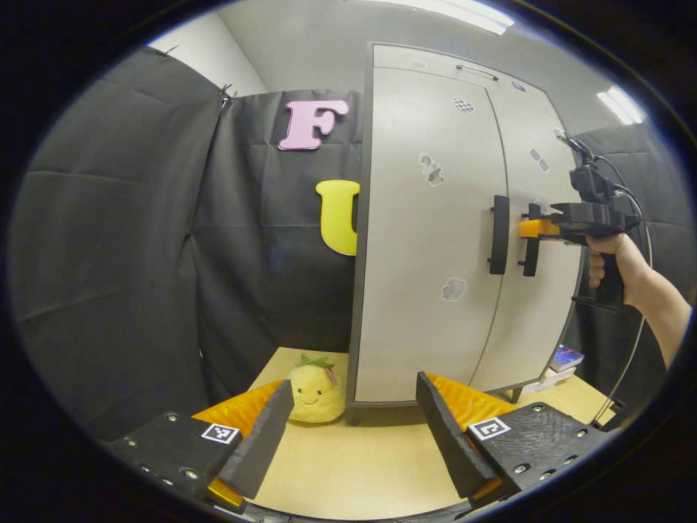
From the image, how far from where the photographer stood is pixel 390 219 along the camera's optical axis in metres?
0.360

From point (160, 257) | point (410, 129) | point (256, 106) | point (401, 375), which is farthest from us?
point (256, 106)

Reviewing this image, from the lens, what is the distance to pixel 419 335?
38.3 cm

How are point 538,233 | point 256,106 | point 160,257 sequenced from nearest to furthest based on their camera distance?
point 538,233, point 160,257, point 256,106

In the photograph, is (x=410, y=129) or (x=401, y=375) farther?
(x=401, y=375)

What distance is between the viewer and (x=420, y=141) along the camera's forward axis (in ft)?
1.116

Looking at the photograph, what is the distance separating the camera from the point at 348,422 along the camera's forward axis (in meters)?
0.454

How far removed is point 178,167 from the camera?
614 millimetres

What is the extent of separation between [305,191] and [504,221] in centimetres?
67.6

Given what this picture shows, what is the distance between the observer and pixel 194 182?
709 mm

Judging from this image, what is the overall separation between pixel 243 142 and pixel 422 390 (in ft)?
3.461

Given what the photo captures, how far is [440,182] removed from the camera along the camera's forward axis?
1.145ft

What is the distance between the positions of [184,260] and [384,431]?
2.864ft

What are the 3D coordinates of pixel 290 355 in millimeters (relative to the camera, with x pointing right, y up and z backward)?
(-224, -410, -807)

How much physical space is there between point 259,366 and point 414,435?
68.6 cm

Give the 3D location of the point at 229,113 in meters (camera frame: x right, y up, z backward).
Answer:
(-0.542, 0.768, -0.746)

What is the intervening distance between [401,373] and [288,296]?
0.554 metres

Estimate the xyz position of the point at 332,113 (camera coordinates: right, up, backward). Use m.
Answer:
(-0.068, 0.715, -0.799)

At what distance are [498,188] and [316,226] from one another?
608mm

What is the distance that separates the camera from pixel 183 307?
2.159ft

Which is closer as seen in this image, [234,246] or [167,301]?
[167,301]

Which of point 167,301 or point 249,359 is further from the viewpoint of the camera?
point 249,359

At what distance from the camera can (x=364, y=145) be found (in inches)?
13.54
